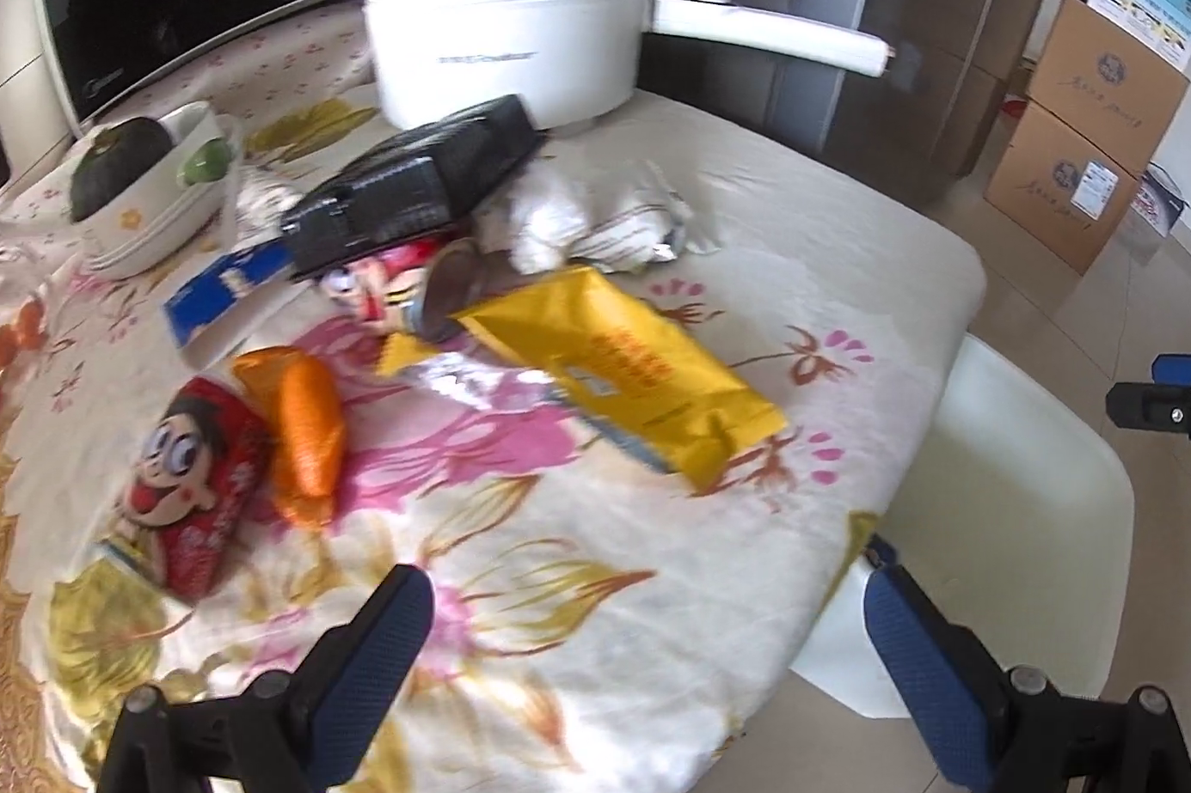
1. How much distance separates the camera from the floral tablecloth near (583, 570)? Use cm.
It's roughly 17.5 centimeters from the lens.
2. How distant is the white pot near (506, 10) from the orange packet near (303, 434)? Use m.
That's roughly 0.275 meters.
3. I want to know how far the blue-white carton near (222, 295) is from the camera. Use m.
Depth: 0.207 meters.
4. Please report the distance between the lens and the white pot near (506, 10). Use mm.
Roughly 246 millimeters from the viewpoint.
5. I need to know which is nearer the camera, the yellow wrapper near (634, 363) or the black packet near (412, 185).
The black packet is closer.
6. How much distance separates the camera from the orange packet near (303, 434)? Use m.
Around 0.174 meters.
